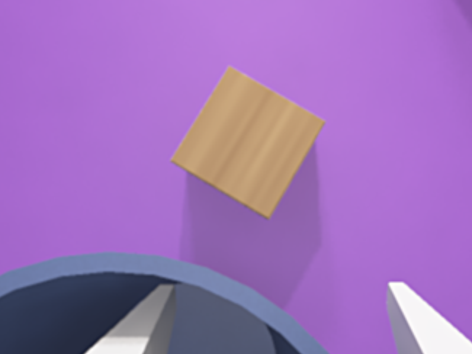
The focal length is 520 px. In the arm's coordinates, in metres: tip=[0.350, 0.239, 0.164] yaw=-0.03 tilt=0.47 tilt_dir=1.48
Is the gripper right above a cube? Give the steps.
Cube: at (249, 142)
Spot straight below the gripper: (273, 263)
Error right in the image ≈ -0.007 m
Error up in the image ≈ 0.038 m
Image right, in the arm's axes = (cos(yaw), sin(yaw)) = (cos(-0.03), sin(-0.03)) = (1.000, -0.030)
Image up, in the arm's axes = (-sin(yaw), cos(yaw)) = (0.030, 1.000)
Move = error right × image right + error up × image up = -0.007 × (1.000, -0.030) + 0.038 × (0.030, 1.000) = (-0.006, 0.038) m
New position = tip + move = (0.350, 0.239) + (-0.006, 0.038) = (0.344, 0.277) m
Length of the move = √((-0.006)² + 0.038²) = 0.038 m
Lined up (within 0.02 m)? 0.038 ≥ 0.02, so no
